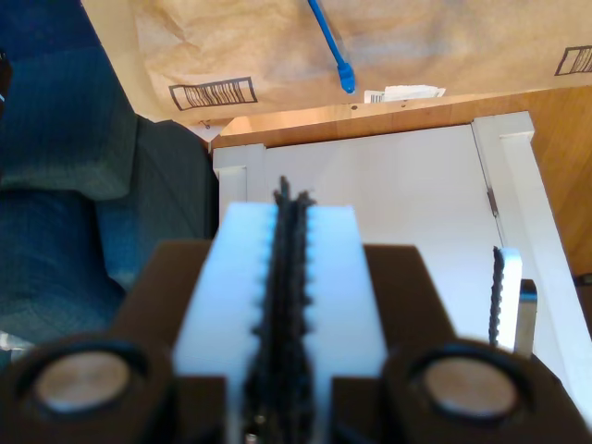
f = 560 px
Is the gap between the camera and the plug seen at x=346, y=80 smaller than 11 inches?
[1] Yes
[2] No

2

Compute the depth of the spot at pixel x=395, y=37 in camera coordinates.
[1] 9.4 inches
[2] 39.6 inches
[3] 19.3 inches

3

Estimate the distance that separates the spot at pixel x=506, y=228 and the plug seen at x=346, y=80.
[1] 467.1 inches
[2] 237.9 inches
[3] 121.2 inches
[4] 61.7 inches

4

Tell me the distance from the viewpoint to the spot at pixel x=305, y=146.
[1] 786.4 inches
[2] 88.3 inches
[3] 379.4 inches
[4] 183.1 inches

2

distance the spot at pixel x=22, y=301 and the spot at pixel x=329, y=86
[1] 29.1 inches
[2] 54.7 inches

1

